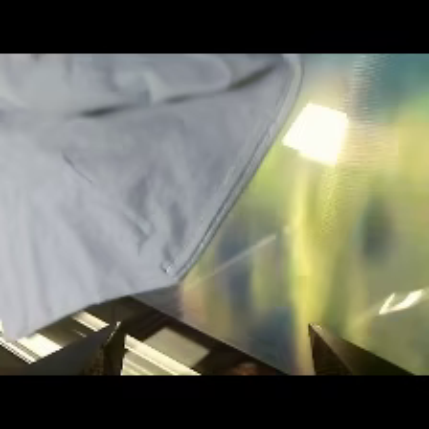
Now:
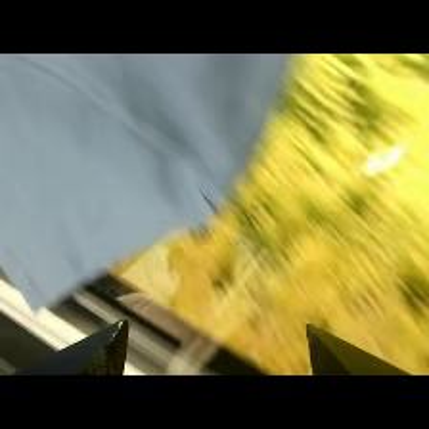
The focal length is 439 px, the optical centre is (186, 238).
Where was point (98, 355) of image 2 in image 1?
on the gripper
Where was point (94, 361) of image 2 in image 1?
on the gripper
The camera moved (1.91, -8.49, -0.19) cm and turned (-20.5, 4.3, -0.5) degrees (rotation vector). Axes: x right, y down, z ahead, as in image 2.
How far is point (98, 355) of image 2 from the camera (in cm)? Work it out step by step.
In image 1: it moves with the camera, so can't triangulate
Estimated depth ~ 15.9 cm
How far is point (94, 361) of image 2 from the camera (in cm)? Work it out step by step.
In image 1: it moves with the camera, so can't triangulate
Estimated depth ~ 15.5 cm
